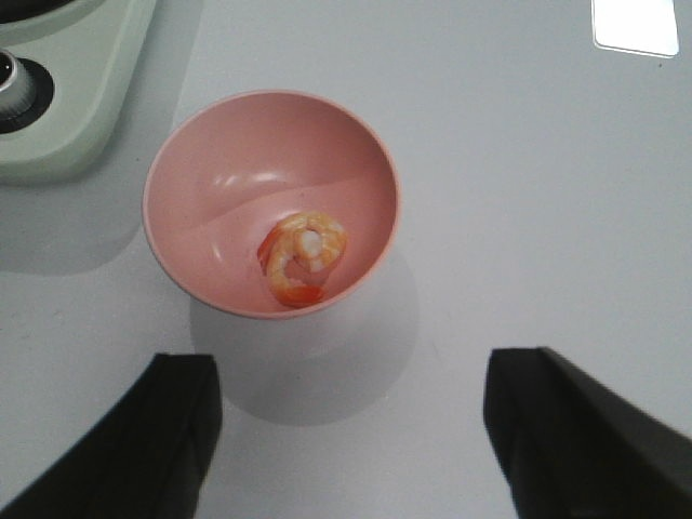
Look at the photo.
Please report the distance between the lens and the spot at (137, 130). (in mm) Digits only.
364
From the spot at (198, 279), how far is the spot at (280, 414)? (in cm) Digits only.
8.8
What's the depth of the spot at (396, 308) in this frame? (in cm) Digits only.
32.4
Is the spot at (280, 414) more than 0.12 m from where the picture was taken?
yes
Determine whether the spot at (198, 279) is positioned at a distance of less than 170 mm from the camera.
no
